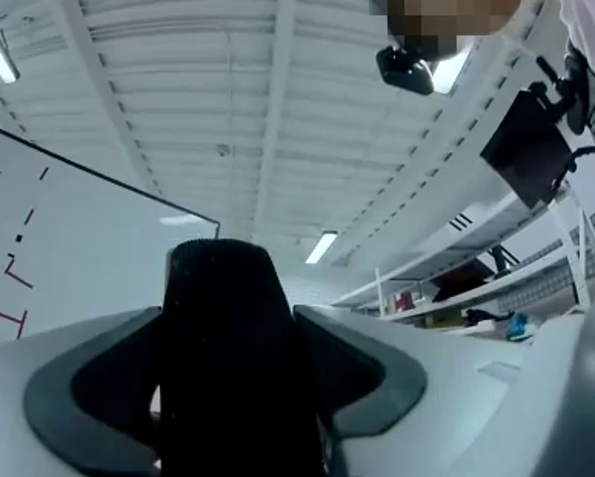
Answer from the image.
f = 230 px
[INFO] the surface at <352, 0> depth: 3.6 ft
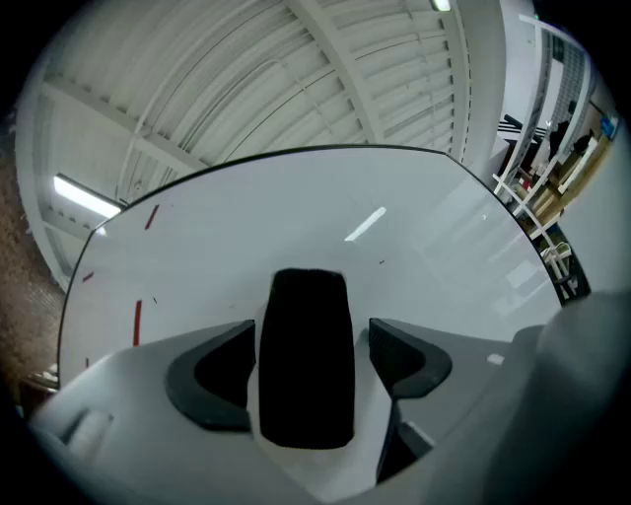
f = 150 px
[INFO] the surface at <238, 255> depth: 0.5 ft
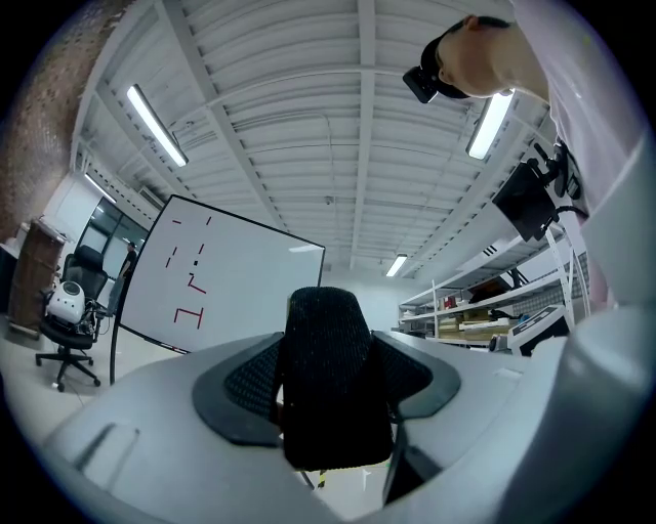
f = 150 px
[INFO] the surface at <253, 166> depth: 6.3 ft
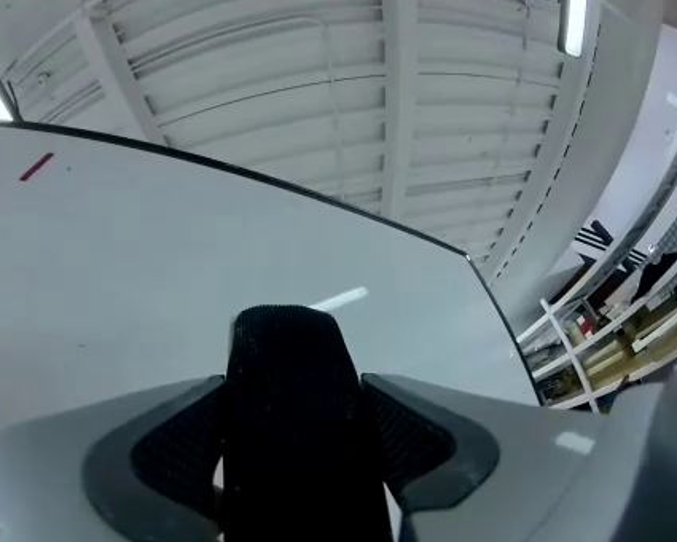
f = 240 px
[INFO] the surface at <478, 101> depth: 4.8 ft
